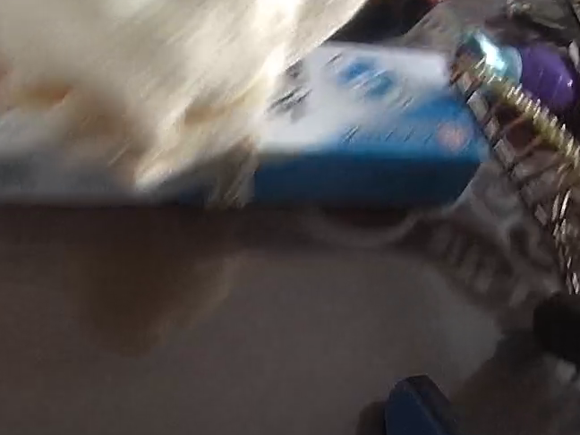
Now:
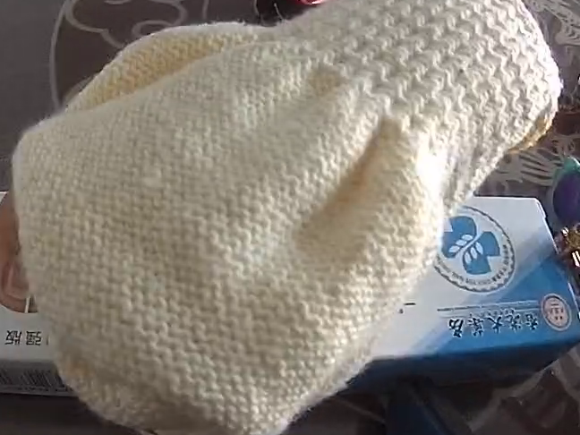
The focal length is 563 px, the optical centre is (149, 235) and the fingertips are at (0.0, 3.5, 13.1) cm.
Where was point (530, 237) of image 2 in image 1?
[426, 81]
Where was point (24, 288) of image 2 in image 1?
[0, 94]
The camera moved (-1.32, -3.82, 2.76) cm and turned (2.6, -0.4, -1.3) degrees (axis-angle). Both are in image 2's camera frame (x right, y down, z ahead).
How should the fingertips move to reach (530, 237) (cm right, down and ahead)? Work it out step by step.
Match in image 1: (426, 81)
Lens distortion: too large to triangulate
Estimated depth: about 11.8 cm
Right of the camera: about 9.6 cm
Down from the camera: about 0.0 cm
Offset = (right, down, depth) - fingertips = (9.6, 0.0, 11.8) - (0.0, 3.5, 13.1) = (9.6, -3.5, -1.3) cm
Between the fingers? no
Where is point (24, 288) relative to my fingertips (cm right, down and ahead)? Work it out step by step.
Match in image 1: (0, 94)
Lens distortion: small
Corrected for the turn = (0, 94) rotated by (-2.6, 0.4, 1.3) degrees = (9, 118)
Parallax in y = 118 - 288 = -170 px
Pixels from centre = 118 - 235 = -117 px
Depth = (focal length * move down - pixels from centre * move ahead) / parallax = (563 * (-3.82) - (-117) * 2.76) / (-170) = (-2150.66 - (-322.92)) / (-170) = -1827.74 / (-170) = 10.8 cm
Right of the camera = (x - centre x) * depth / focal length = (24 - 149) * 10.8 / 563 = -2.4 cm
Down from the camera = (y - centre y) * depth / focal length = (288 - 235) * 10.8 / 563 = 1.0 cm
Offset = (right, down, depth) - fingertips = (-2.4, 1.0, 10.8) - (0.0, 3.5, 13.1) = (-2.4, -2.5, -2.3) cm
Between the fingers? no
